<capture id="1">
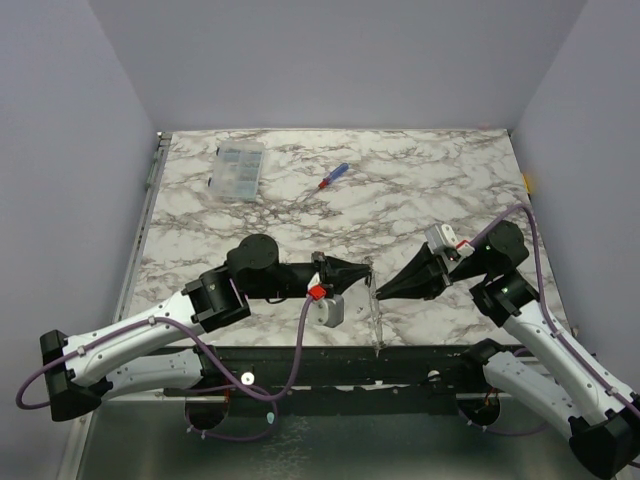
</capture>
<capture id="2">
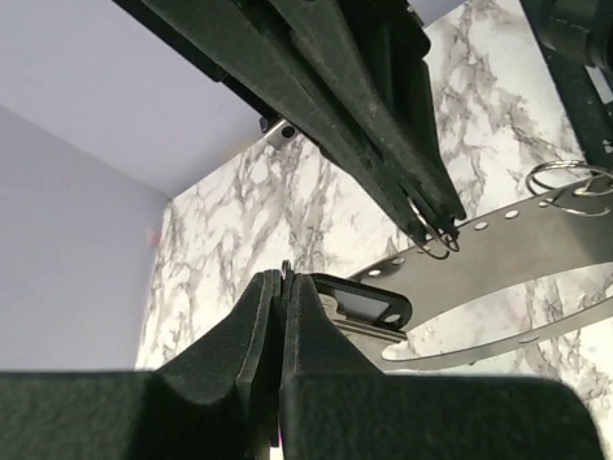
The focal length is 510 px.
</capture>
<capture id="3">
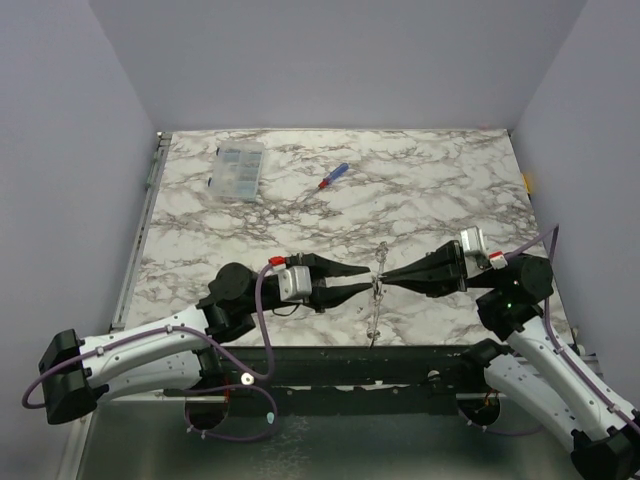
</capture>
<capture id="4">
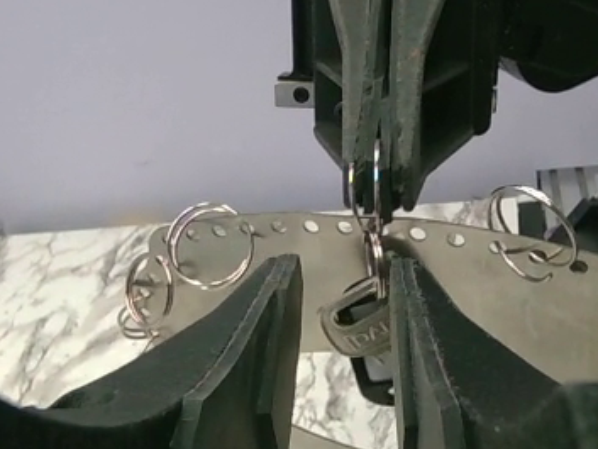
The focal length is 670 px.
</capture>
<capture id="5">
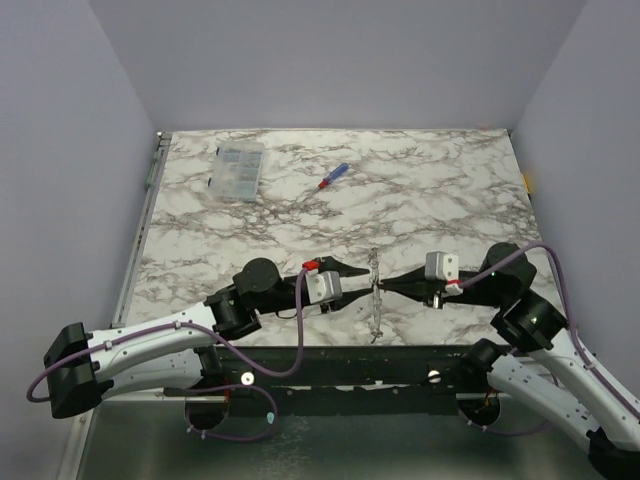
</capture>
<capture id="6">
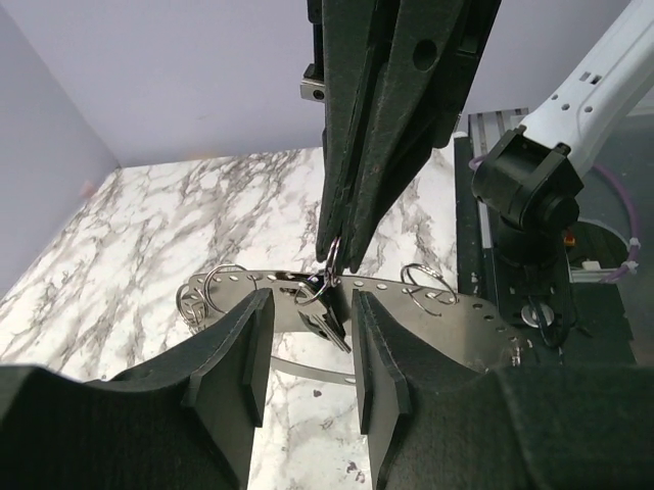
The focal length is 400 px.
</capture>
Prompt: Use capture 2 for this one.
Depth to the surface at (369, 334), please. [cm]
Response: Roughly 18.5 centimeters from the viewpoint.

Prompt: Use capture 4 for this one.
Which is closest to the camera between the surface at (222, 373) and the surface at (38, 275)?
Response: Looks like the surface at (222, 373).

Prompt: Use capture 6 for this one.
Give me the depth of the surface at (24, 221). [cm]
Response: The depth is 69.3 centimeters.

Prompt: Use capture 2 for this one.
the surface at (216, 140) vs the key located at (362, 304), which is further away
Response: The surface at (216, 140), by depth.

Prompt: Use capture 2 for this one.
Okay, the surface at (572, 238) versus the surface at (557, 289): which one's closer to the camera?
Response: The surface at (572, 238) is nearer.

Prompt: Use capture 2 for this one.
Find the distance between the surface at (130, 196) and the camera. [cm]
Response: About 96.0 centimeters from the camera.

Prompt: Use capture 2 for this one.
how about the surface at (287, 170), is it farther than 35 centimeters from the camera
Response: yes

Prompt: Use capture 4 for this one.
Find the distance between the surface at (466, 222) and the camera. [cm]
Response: The surface at (466, 222) sits about 72.1 centimeters away.

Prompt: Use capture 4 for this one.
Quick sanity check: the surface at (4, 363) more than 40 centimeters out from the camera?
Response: yes

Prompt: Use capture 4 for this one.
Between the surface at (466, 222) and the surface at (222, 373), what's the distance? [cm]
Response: Roughly 66.3 centimeters.

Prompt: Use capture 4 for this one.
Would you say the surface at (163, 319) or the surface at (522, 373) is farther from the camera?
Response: It's the surface at (163, 319).

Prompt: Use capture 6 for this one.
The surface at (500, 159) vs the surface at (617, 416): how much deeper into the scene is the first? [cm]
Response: Something like 34.3 centimeters.

